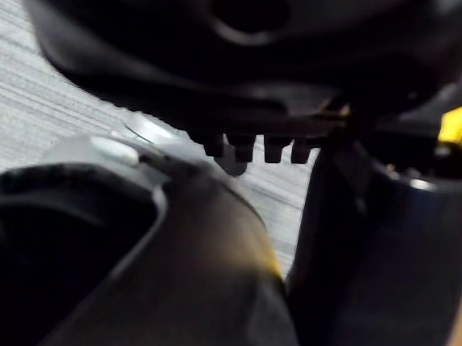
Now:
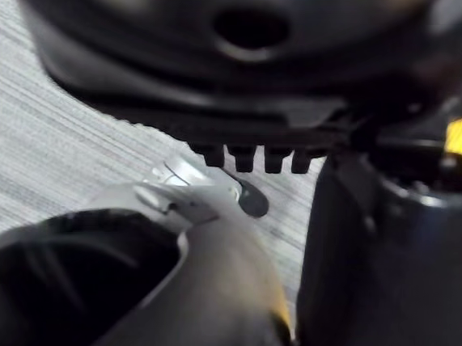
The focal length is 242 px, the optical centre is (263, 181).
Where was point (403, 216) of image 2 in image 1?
on the gripper
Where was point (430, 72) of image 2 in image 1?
on the gripper
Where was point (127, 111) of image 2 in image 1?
on the gripper
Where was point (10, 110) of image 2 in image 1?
out of view
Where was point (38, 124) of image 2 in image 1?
out of view
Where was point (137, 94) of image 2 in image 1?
on the gripper
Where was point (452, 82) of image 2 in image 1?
on the gripper
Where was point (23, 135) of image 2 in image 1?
out of view
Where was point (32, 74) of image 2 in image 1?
out of view
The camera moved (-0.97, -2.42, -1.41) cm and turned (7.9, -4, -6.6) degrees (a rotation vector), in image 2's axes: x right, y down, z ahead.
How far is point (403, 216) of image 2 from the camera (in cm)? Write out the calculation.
In image 1: it moves with the camera, so can't triangulate
Depth by eye ~ 4.0 cm
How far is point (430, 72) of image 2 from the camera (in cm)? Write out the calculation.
In image 1: it moves with the camera, so can't triangulate
Depth by eye ~ 4.1 cm
